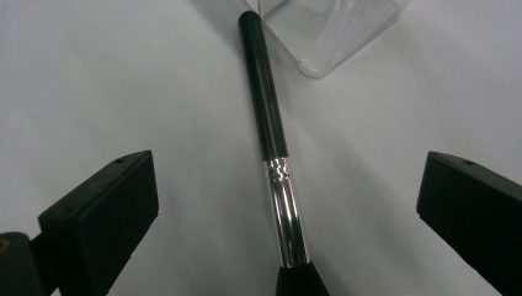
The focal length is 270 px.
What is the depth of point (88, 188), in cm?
6.8
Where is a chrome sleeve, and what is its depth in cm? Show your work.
Location: (291, 237)
Opposite edges: (278, 158), (296, 266)
Size in pixels = sqrt((296 - 278)^2 + (266 - 158)^2) = 109 px
True size: about 5.0 cm
Distance = focal length * true size / size in pixels = 270 * 5.0 / 109 = 12.4 cm
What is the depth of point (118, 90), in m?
0.141
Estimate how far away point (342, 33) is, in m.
0.136
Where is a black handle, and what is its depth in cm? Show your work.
Location: (271, 132)
Opposite edges: (251, 87), (272, 83)
Size in pixels = sqrt((272 - 251)^2 + (87 - 83)^2) = 21 px
True size: about 1.1 cm
Distance = focal length * true size / size in pixels = 270 * 1.1 / 21 = 14.1 cm
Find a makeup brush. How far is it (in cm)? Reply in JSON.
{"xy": [299, 281], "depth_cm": 11.6}
